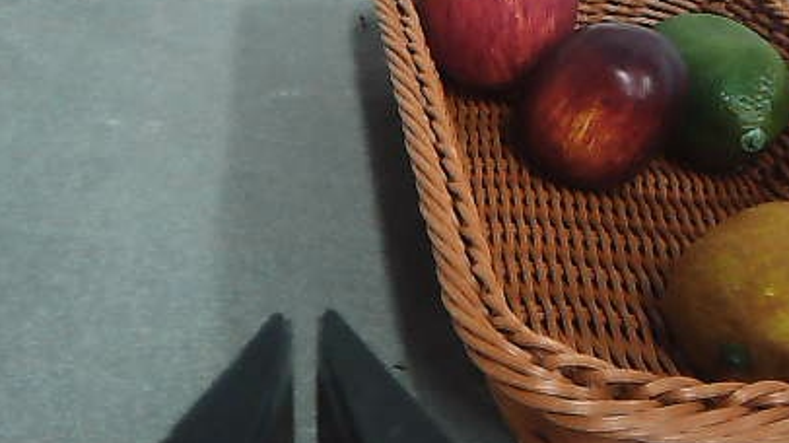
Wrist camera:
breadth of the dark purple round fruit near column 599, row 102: 2.7 inches
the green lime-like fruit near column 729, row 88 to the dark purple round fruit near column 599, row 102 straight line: 2.5 inches
